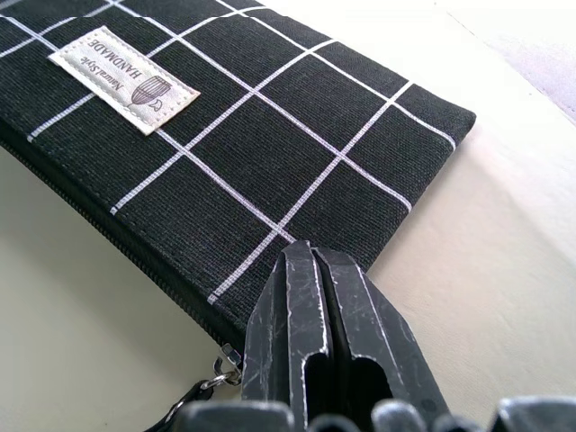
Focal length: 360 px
Prompt: Depth estimate for the point at [519, 112], please.
(A) 40 millimetres
(B) 158 millimetres
(C) 80 millimetres
Response: B

Prompt: Depth of the small white label at [122, 80] from the viewer?
(A) 127 millimetres
(B) 81 millimetres
Response: A

Prompt: From this vantage point, how far off is the point at [267, 102]?
(A) 68 millimetres
(B) 130 millimetres
Response: B

Prompt: what depth is the point at [211, 291] at
(A) 202 millimetres
(B) 433 millimetres
(C) 94 millimetres
Response: C

Prompt: Tell me how much more distant the point at [452, 61] is than the point at [49, 103].
(A) 54 millimetres
(B) 87 millimetres
(C) 34 millimetres
Response: A

Prompt: Could you estimate how far the point at [43, 117] is from the camera?
(A) 187 millimetres
(B) 301 millimetres
(C) 117 millimetres
Response: C

Prompt: distance from the point at [43, 117] to the small white label at [122, 80]?
(A) 15 millimetres
(B) 29 millimetres
(C) 54 millimetres
Response: B

Prompt: Looking at this photo, what's the depth of the point at [108, 315]?
(A) 111 millimetres
(B) 398 millimetres
(C) 210 millimetres
(D) 58 millimetres
Response: A

